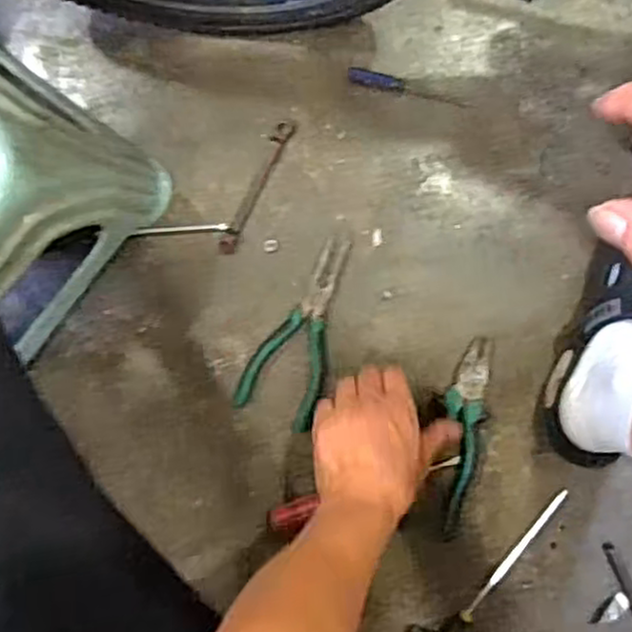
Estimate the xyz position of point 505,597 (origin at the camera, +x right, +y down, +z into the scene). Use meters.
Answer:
(0.187, 0.273, 0.732)

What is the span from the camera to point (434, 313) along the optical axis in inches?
28.20

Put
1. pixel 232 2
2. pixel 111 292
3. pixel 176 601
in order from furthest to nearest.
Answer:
pixel 111 292 > pixel 232 2 > pixel 176 601

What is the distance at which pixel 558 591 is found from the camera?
28.80 inches

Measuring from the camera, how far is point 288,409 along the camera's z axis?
730 millimetres

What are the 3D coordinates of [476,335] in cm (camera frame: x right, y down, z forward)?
(15.9, 1.9, 71.3)

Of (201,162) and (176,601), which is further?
(201,162)

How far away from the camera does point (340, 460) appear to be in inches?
23.41

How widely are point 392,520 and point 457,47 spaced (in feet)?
1.503

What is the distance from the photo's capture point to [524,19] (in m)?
0.701

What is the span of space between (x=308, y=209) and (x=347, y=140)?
8.0 cm

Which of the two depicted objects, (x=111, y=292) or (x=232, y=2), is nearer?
(x=232, y=2)

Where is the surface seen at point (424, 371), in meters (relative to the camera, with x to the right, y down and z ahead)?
(0.107, 0.053, 0.712)

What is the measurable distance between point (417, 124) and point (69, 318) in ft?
1.280

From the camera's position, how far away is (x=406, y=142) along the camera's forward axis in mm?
716

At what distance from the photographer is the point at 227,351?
2.406 feet

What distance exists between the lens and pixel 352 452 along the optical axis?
593 millimetres

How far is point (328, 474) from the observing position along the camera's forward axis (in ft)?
1.959

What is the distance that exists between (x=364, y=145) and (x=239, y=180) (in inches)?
5.09

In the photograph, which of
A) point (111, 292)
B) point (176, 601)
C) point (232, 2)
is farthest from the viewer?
point (111, 292)

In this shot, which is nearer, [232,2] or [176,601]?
[176,601]

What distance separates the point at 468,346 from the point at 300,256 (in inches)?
7.41

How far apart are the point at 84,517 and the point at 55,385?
0.291 m
